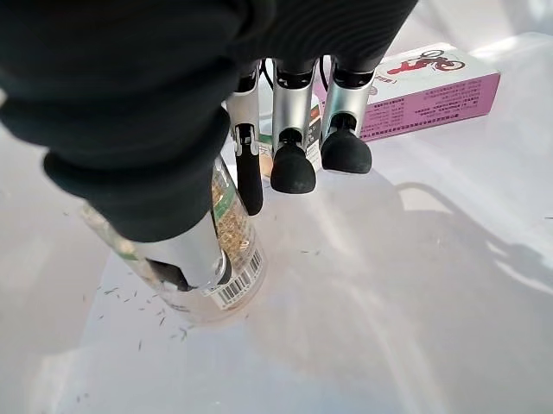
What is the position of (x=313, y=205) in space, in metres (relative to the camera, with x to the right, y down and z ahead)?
(0.023, -0.002, 0.150)

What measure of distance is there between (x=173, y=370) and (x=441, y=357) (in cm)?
10.1

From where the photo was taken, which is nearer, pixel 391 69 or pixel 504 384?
pixel 504 384

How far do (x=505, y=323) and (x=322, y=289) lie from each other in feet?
0.21

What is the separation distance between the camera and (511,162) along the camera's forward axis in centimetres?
12.8

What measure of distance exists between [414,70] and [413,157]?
0.06 meters

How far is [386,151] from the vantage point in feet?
0.53

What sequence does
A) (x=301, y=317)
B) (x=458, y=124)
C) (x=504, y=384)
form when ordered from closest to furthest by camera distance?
(x=504, y=384)
(x=301, y=317)
(x=458, y=124)

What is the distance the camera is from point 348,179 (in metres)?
0.15

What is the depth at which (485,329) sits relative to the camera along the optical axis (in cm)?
9.0

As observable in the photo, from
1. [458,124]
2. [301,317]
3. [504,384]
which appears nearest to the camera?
[504,384]

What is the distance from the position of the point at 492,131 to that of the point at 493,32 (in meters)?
0.10

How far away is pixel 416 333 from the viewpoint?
0.10m

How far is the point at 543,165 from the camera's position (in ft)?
0.40

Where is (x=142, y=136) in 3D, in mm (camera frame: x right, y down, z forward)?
(-18, -10, 36)

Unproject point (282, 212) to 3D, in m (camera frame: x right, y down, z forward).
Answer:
(0.005, 0.002, 0.153)

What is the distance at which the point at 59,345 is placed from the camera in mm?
137

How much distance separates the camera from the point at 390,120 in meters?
0.16

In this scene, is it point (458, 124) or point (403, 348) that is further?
point (458, 124)

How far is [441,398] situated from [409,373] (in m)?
0.01

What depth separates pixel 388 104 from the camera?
0.15 meters
